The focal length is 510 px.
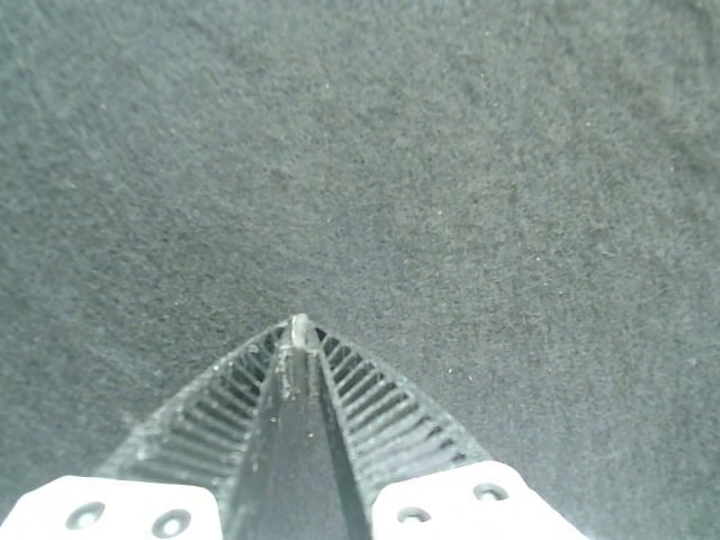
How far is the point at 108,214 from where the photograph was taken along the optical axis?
16.2 centimetres

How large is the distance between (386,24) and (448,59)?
25 millimetres

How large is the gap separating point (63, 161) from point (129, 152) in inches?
0.82

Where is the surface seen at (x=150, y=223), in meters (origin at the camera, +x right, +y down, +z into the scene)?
(-0.067, -0.016, 0.163)

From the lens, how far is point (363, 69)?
0.574 ft

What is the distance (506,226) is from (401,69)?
0.066m

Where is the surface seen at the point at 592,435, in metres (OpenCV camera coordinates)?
(0.078, 0.054, 0.170)

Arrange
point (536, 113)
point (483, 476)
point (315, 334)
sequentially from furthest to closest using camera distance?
point (536, 113), point (315, 334), point (483, 476)

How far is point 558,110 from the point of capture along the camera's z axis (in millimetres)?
181

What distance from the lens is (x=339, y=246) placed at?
0.168 meters

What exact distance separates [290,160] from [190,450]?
108 mm

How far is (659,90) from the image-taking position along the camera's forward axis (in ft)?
0.594

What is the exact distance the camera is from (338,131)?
17.2cm

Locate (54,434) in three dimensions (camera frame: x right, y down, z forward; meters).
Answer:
(-0.091, 0.048, 0.152)

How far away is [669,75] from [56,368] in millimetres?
228

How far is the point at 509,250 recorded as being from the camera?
0.174 m

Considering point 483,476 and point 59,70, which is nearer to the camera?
point 483,476

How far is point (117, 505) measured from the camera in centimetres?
7.1

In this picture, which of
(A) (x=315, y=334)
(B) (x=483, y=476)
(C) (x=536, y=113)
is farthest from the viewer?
(C) (x=536, y=113)

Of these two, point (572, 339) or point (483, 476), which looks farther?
point (572, 339)

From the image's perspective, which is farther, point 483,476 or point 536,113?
point 536,113

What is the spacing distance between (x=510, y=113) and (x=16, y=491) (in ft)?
0.649

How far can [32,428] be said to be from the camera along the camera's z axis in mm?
152
